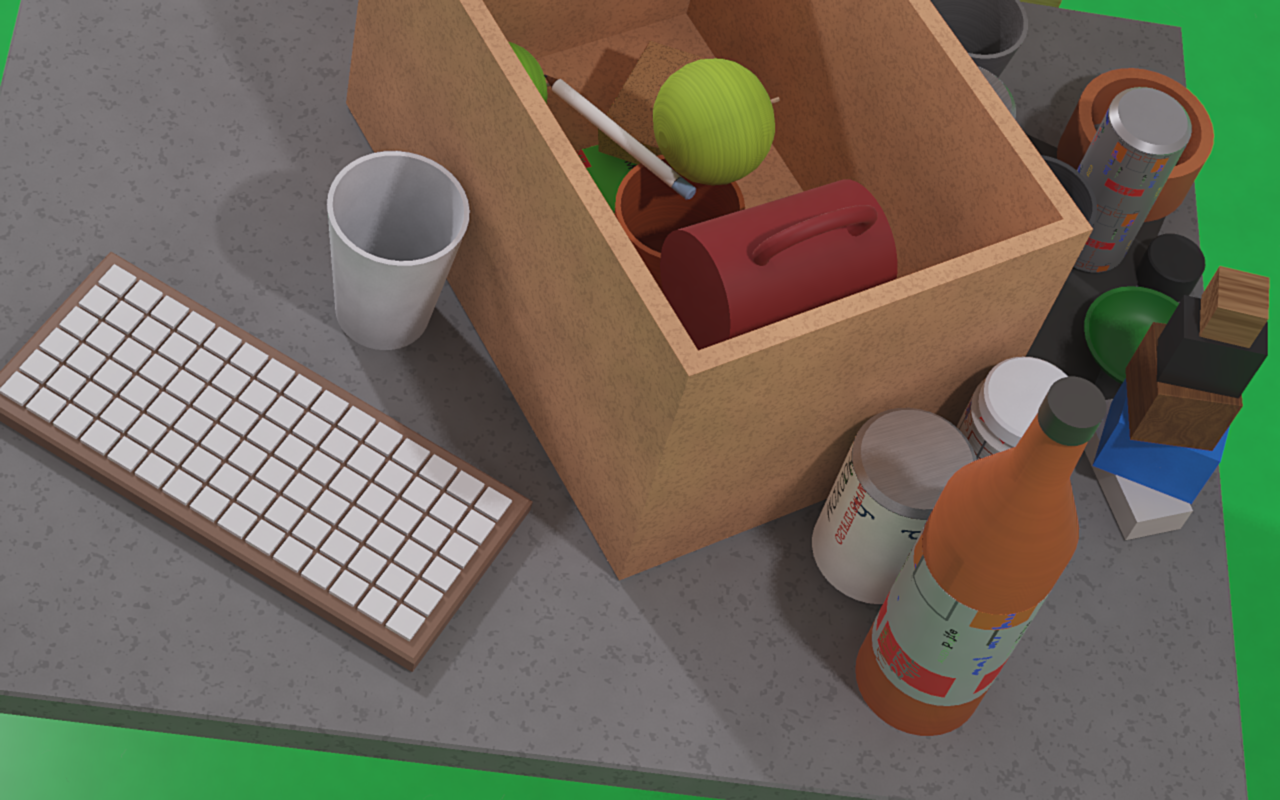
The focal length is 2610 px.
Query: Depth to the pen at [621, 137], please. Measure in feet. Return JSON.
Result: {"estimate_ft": 5.0}
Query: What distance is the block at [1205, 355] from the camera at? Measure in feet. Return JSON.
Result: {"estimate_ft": 4.9}
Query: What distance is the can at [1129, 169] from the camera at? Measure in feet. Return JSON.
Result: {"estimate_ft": 5.3}
